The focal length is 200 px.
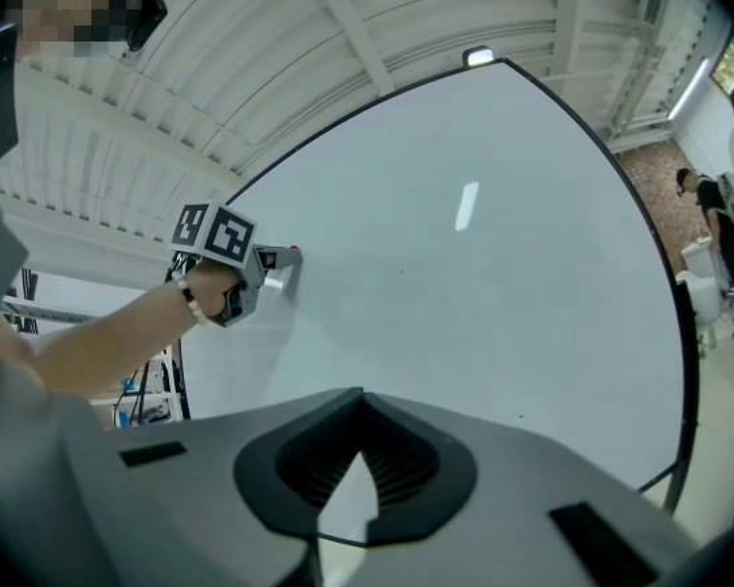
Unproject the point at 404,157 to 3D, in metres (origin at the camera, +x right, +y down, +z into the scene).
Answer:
(0.067, -0.239, 0.311)

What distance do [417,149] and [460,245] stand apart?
0.642 ft

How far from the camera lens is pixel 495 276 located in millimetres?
239

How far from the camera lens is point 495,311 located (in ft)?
0.771

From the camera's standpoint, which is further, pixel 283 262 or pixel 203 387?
pixel 203 387

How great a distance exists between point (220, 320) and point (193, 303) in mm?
65

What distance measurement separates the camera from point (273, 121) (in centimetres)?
120.7

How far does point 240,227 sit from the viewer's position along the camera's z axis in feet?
0.721

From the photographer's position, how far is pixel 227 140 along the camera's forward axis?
1207 millimetres

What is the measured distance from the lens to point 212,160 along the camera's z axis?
1310mm

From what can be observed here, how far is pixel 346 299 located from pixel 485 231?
22.7 centimetres

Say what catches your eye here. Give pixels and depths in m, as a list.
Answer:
- whiteboard (499,237): 0.241 m

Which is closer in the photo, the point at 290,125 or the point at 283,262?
the point at 283,262

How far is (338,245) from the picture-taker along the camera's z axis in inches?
13.25

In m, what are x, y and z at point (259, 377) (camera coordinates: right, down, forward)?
(-0.218, 0.174, 0.372)

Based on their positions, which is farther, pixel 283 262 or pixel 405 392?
pixel 283 262

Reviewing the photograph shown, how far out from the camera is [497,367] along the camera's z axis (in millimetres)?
225

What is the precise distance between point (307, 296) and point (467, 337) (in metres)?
0.260
